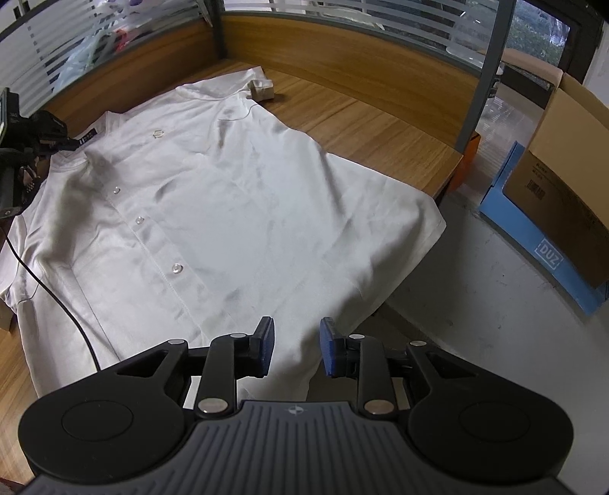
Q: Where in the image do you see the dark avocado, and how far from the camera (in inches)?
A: I can't tell, because I don't see any dark avocado.
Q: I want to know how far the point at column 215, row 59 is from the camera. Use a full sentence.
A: Along the camera's viewing axis, the point at column 215, row 59 is 22.4 in out.
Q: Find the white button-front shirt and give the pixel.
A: column 236, row 190
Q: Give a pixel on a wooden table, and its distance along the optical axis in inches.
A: column 361, row 114, 16.6 in
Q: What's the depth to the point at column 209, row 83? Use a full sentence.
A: The photo places the point at column 209, row 83 at a depth of 19.6 in.
